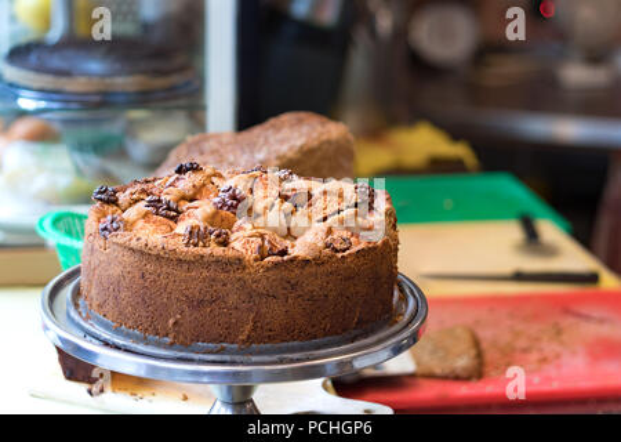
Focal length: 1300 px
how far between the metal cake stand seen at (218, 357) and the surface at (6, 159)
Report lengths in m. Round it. 0.70
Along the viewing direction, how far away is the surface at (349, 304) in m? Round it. 1.00
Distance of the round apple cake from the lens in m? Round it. 0.97
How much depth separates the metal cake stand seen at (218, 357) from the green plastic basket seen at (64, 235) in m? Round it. 0.23
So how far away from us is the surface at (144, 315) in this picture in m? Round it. 0.99
